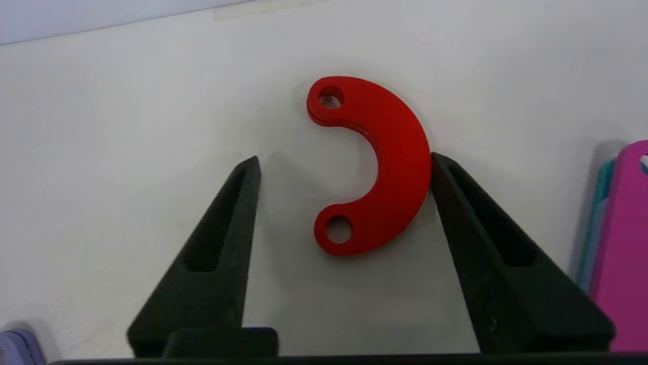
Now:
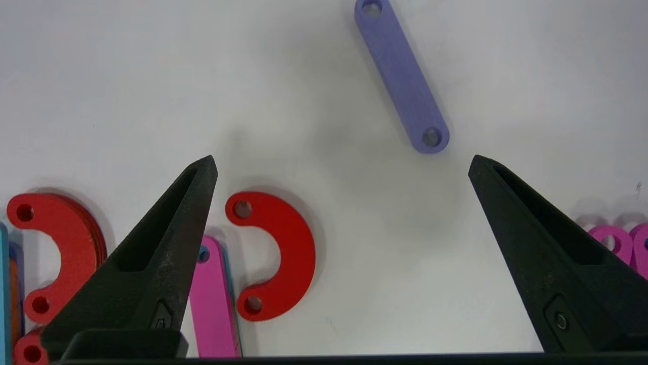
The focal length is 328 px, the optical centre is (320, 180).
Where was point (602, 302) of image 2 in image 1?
on the gripper
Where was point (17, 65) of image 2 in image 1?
out of view
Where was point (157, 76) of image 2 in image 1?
out of view
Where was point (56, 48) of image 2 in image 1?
out of view
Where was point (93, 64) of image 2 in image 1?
out of view
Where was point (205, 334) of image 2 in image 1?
out of view
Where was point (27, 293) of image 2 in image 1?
out of view
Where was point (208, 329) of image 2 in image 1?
out of view
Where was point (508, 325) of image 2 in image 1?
out of view
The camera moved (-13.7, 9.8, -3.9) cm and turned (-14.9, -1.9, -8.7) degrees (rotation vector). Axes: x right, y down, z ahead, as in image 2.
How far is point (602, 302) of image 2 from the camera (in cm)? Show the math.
In image 1: it moves with the camera, so can't triangulate
Estimated depth ≈ 6.5 cm
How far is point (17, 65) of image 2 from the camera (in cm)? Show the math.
In image 1: out of view, so can't triangulate
Estimated depth ≈ 18.2 cm
